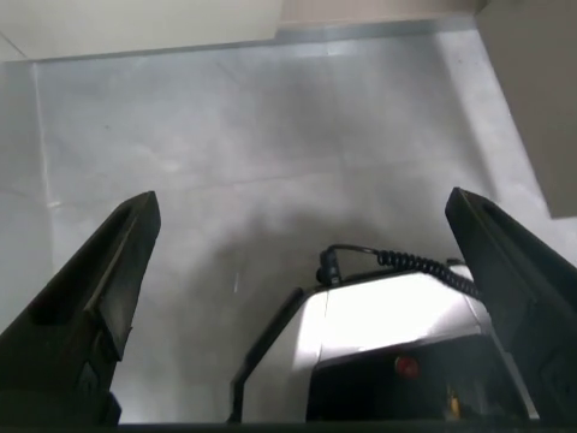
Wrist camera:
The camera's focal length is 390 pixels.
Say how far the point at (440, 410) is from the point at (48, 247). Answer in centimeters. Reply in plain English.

The straight-line distance between the point at (440, 410) and the point at (48, 247) is 66.0 centimetres.

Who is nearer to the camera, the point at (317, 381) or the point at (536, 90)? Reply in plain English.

Between the point at (317, 381) and the point at (536, 90), the one more in the foreground is the point at (317, 381).

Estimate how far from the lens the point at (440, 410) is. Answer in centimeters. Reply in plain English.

The distance between the lens and the point at (440, 410) is 50.2 centimetres.

